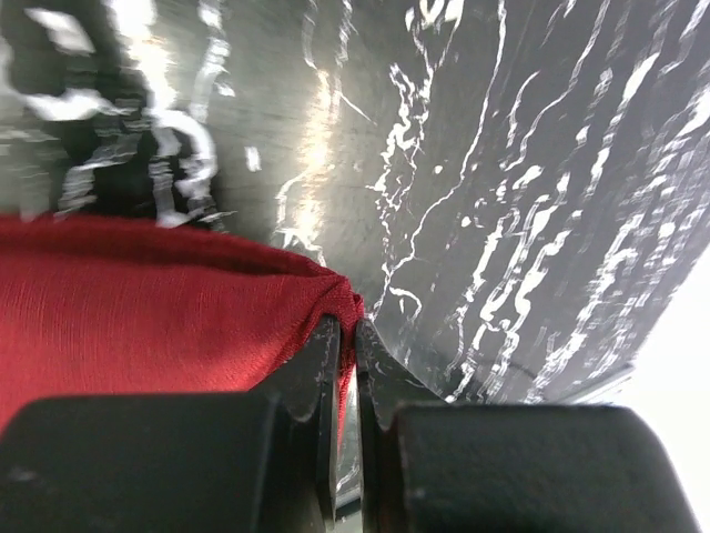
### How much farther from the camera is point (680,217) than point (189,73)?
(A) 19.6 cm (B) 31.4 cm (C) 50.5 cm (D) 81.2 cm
B

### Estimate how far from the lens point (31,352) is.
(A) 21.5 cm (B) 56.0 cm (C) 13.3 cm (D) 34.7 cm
C

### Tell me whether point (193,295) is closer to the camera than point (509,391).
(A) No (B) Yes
B

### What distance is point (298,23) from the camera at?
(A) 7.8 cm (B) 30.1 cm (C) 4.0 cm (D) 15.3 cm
D

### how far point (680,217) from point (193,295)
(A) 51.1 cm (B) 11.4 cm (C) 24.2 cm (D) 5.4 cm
A

